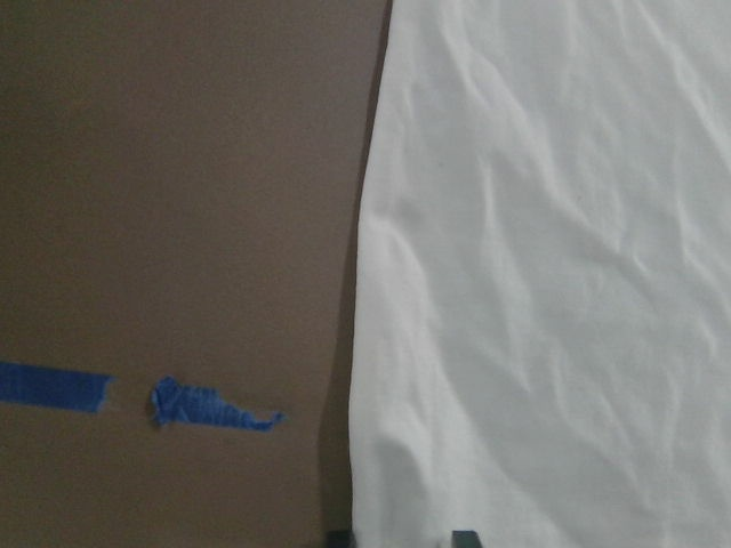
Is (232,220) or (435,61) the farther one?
(435,61)

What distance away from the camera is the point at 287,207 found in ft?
0.54

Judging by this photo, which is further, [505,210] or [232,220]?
[505,210]

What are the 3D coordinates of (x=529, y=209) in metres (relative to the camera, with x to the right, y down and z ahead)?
(0.058, -0.024, 0.189)

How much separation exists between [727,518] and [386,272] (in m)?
0.16

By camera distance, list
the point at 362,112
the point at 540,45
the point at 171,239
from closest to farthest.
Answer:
the point at 171,239 → the point at 362,112 → the point at 540,45

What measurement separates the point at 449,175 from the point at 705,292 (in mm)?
116

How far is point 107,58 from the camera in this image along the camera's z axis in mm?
155

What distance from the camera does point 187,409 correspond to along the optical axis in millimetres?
151

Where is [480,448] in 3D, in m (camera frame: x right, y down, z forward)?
(0.037, 0.056, 0.174)

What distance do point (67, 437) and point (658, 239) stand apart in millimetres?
210

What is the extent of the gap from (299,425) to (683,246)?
0.533ft

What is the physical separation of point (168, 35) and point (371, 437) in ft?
0.45

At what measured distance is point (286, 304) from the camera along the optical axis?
16.2 centimetres

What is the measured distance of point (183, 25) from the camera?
16.2cm

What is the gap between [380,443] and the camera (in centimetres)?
16.3

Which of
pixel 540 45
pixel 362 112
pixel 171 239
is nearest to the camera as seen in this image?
pixel 171 239

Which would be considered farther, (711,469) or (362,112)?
(711,469)

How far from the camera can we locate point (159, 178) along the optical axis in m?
0.15

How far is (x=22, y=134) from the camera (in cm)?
14.6

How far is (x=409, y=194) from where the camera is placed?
0.18m

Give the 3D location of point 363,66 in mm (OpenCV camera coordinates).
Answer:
(-1, -71, 178)

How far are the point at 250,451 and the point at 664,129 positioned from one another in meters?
0.20
